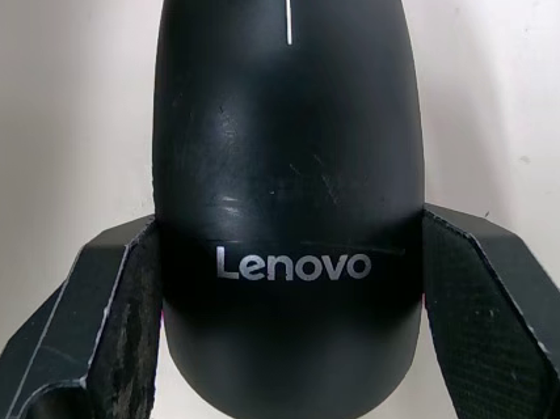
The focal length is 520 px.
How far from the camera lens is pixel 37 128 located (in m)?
0.157

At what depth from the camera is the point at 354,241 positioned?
8.5cm

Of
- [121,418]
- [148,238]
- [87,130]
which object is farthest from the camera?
[87,130]

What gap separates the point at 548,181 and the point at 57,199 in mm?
151

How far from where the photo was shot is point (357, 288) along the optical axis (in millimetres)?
85

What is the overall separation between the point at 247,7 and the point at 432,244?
5.3 centimetres

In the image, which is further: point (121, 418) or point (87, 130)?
point (87, 130)

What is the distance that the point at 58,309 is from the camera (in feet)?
0.201

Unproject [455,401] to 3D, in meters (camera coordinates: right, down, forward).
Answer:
(0.027, 0.030, 0.083)

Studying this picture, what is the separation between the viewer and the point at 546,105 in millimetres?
172

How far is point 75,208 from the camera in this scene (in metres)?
0.151

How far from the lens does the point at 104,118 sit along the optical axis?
6.31 inches

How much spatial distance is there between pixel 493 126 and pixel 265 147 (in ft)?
0.360

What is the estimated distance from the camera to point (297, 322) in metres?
0.084

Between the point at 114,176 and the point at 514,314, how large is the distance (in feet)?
0.403

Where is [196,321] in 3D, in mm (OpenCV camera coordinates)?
(-15, 19, 88)

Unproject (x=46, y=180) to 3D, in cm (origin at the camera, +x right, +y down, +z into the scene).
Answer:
(-7.2, -0.9, 15.3)

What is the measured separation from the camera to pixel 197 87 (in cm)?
9.0

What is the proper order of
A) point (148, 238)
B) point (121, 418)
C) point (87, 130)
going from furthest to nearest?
point (87, 130)
point (148, 238)
point (121, 418)

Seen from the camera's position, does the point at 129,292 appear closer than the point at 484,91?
Yes

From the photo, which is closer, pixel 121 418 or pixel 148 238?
pixel 121 418

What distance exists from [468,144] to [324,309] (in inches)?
4.10

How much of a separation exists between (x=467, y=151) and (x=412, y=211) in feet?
0.273
